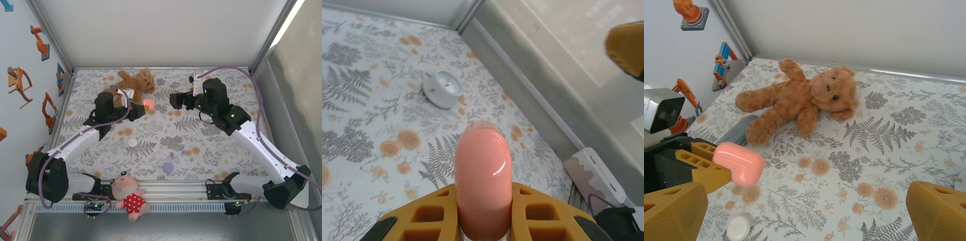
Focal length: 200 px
The distance from the surface at (670, 84) to the case at (739, 163) is 61.1 cm.
Along the camera's viewing axis, the surface at (662, 64) is 63.3 cm out.
Depth comparison of the surface at (821, 128) and the case at (739, 163): the farther is the surface at (821, 128).
The direct distance between the surface at (693, 207) and the surface at (662, 64) works out to 71.9 cm.
In this photo, of the surface at (746, 136) and the surface at (741, 50), the one closer to the camera is the surface at (746, 136).
The surface at (914, 21) and the surface at (821, 128) are 34.7 cm apart.
